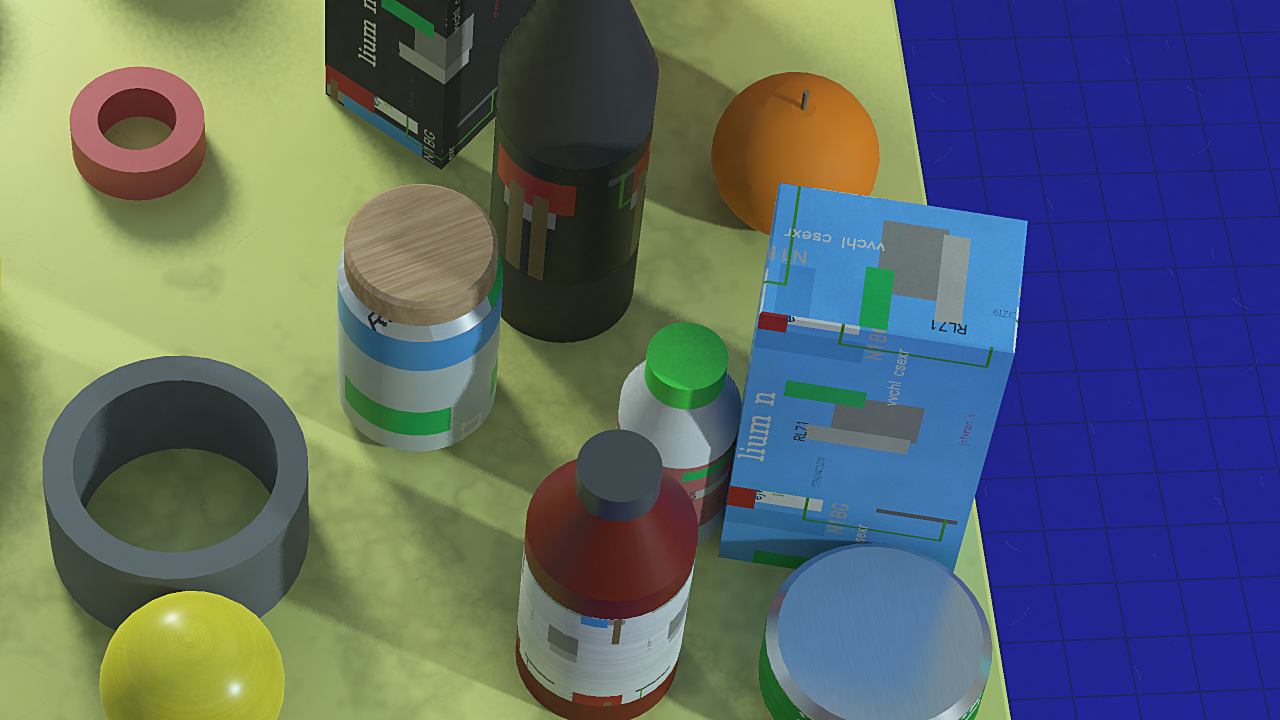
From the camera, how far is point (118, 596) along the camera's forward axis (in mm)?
1312

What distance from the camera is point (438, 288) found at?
130.9 centimetres

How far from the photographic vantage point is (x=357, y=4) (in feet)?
4.66

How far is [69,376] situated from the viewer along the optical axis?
1.40m

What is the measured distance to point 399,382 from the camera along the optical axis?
1.34 metres

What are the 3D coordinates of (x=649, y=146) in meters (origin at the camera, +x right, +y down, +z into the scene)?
(0.004, -0.081, 1.352)

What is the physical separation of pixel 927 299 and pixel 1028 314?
3.677ft

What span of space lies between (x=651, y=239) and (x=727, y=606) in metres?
0.17

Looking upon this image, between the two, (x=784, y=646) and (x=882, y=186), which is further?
(x=882, y=186)

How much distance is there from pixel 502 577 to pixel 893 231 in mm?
218

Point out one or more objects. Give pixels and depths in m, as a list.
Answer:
- bottle [605,581]: 1.248 m
- box [871,376]: 1.256 m

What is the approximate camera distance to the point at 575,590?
125.1cm

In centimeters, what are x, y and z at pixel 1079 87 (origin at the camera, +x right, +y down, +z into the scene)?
(30.5, -18.9, 246.4)

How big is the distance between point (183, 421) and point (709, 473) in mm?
206

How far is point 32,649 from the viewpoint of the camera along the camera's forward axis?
1328 millimetres

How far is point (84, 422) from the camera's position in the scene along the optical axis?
1.33 metres

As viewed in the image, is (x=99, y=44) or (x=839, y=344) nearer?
(x=839, y=344)
